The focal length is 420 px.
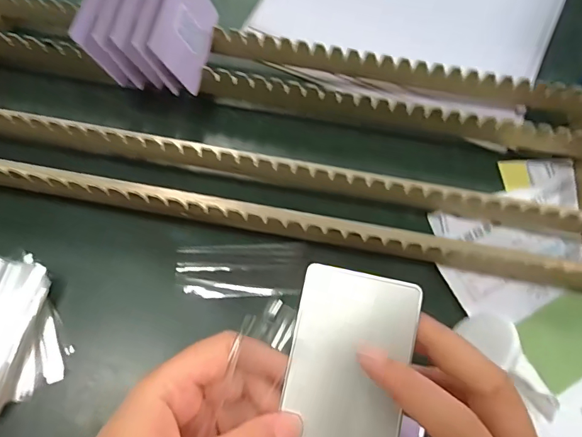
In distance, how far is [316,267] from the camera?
21.2 cm

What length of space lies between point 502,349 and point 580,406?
0.094 m

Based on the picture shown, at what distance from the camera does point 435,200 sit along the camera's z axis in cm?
31.4

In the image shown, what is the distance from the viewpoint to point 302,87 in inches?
13.07

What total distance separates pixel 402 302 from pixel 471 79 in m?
0.234

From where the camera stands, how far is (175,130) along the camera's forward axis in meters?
0.360

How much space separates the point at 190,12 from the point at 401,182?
20.2cm

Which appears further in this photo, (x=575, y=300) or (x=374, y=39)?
(x=374, y=39)

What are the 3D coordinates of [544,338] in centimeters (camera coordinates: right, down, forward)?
(18.3, 8.7, 32.4)

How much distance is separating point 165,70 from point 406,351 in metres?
0.245

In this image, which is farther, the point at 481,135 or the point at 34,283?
the point at 481,135

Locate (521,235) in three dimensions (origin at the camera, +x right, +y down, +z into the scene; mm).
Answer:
(181, 14, 352)

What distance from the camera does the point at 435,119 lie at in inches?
13.48

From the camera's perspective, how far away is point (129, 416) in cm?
18.1

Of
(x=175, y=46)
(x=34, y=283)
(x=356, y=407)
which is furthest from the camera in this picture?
(x=175, y=46)

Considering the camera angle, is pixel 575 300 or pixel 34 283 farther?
pixel 575 300

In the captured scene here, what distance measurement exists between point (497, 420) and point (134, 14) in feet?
1.042

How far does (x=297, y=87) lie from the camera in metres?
0.333

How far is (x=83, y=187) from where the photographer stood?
0.914 feet

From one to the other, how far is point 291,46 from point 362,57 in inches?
2.30

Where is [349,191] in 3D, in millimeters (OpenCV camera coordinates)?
(41, -19, 311)

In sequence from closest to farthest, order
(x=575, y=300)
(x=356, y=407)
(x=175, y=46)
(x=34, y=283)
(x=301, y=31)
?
(x=356, y=407), (x=34, y=283), (x=175, y=46), (x=575, y=300), (x=301, y=31)

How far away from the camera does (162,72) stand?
11.95 inches
